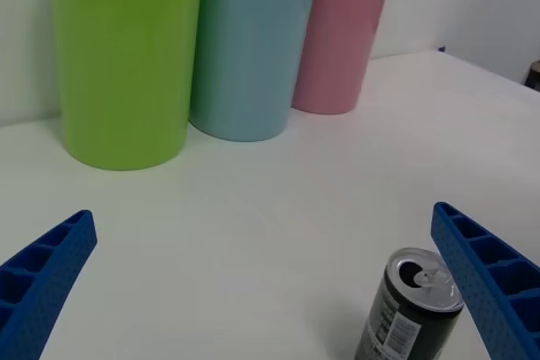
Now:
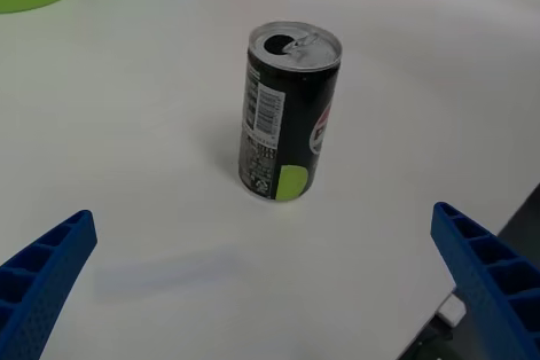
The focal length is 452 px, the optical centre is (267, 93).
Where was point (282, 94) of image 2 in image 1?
[418, 326]
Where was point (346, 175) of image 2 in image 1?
out of view
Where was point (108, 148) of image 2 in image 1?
[238, 332]
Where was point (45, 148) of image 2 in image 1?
[184, 328]
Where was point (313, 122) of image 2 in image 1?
[438, 347]
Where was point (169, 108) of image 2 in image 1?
[284, 290]
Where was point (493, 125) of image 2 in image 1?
out of view
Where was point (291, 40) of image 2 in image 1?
[420, 270]
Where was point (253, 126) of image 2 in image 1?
[384, 343]
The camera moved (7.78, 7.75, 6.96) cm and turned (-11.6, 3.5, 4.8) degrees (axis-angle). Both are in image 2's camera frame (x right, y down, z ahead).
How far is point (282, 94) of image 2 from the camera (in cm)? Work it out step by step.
Match in image 1: (418, 326)
Lens distortion: small
Without the rotation = (418, 326) rotated by (11.6, -3.5, -4.8) degrees = (391, 206)
Shift in y = 206 − 94 = 112 px
Pixels from centre = 206 − 93 = 113 px
Depth = (focal length × move down − pixels from centre × move ahead) ÷ shift = (452 × 7.75 − 113 × 6.96) ÷ 112 = (3503 − 786.48) ÷ 112 = 2716.52 ÷ 112 = 24.3 cm
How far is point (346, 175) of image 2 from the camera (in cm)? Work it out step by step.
Match in image 1: out of view, so can't triangulate
Depth by eye ≈ 31.3 cm
